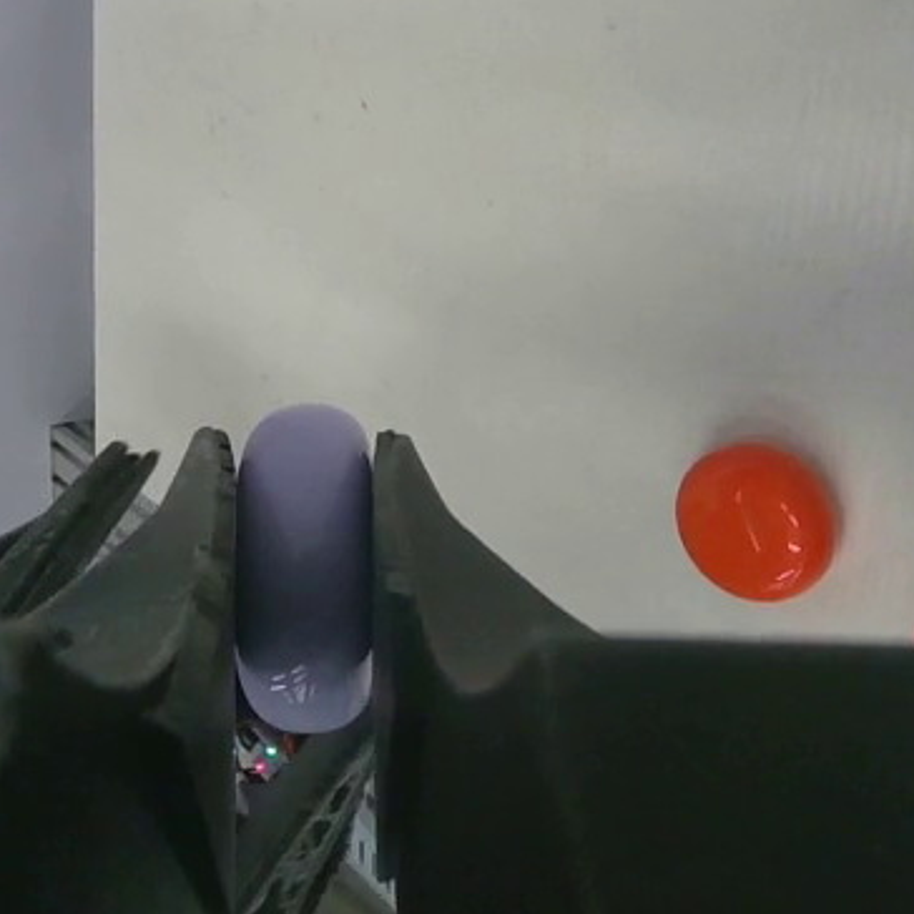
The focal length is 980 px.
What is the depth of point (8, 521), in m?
0.802
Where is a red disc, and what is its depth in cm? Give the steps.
Location: (757, 513)
Opposite edges: (704, 573), (810, 467)
Span in the image = √((810 - 704)² + (573 - 467)²) = 150 px
True span ≈ 4.7 cm
Depth = focal length × true span / span in the image = 980 × 4.7 / 150 = 30.7 cm
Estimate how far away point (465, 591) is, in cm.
8.7
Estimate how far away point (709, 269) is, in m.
0.317
